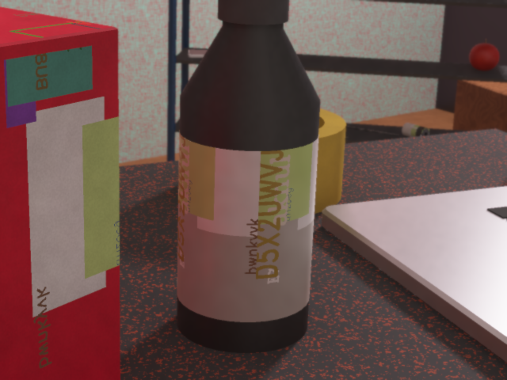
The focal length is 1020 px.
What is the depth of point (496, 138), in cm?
81.0
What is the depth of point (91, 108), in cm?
34.5
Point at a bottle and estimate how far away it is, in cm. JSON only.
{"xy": [246, 186], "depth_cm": 42.0}
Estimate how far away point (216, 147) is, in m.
0.419
